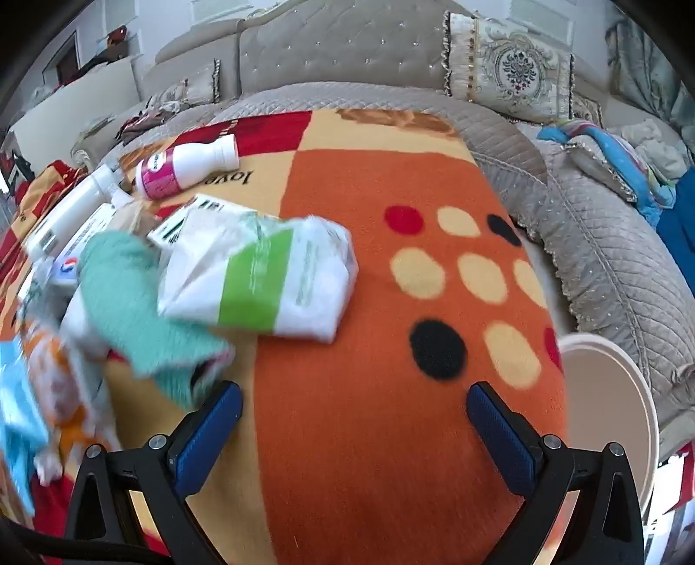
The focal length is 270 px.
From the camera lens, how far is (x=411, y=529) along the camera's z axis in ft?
0.257

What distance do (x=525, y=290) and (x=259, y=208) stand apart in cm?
19.7

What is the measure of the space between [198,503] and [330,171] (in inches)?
9.99

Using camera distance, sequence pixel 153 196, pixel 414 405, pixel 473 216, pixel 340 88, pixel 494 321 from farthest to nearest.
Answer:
pixel 340 88
pixel 153 196
pixel 473 216
pixel 494 321
pixel 414 405

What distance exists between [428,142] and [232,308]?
289 mm

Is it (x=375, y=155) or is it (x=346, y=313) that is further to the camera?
(x=375, y=155)

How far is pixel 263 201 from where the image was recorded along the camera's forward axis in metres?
0.194

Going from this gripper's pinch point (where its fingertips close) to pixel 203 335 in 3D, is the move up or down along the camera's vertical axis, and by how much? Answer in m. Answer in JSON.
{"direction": "up", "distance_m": 0.026}

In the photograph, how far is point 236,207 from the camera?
0.144 metres

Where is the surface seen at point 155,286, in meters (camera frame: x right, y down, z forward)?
(-0.087, -0.010, 0.097)

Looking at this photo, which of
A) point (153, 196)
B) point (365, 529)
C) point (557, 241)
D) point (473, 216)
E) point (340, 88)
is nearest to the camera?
point (365, 529)

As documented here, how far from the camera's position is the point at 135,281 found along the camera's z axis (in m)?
0.092

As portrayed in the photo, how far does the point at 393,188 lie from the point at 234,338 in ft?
0.526

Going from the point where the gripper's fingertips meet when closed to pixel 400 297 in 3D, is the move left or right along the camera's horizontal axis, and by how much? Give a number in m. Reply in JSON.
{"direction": "right", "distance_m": 0.025}

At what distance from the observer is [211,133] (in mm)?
324

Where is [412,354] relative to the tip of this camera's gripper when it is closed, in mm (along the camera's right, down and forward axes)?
(28, -15, -7)

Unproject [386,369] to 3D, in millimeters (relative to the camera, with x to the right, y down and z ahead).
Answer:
(16, 27, 118)

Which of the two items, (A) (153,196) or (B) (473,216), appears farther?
(A) (153,196)

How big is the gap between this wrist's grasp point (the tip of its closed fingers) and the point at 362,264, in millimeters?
66

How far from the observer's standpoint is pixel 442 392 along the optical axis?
0.111m

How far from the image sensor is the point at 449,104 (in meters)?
0.756

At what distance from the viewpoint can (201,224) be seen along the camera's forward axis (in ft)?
0.310

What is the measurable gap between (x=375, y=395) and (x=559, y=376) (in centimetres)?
10.5

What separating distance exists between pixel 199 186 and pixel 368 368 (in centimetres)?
24.1

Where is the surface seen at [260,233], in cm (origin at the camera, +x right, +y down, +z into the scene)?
(-3.6, -3.0, 9.9)

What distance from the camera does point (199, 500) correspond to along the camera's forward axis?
0.082 meters

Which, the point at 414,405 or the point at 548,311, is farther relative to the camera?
the point at 548,311
